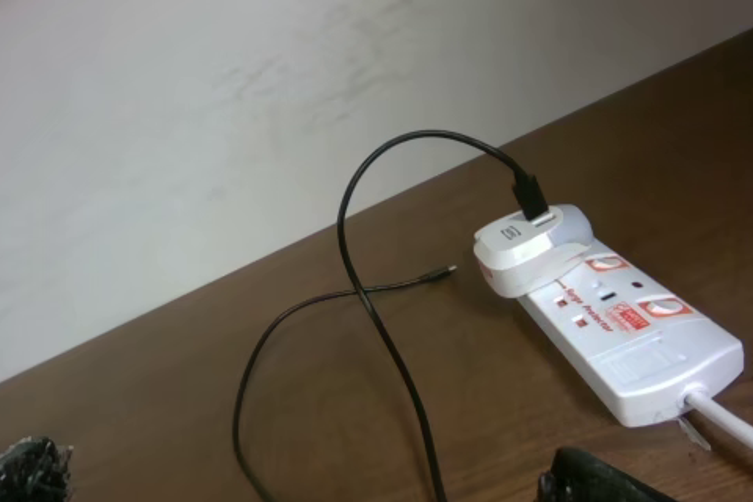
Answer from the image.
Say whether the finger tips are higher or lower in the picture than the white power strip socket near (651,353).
Lower.
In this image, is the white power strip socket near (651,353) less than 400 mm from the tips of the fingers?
Yep.
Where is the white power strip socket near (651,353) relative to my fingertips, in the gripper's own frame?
Right: 172 mm / down: 67 mm / forward: 145 mm.
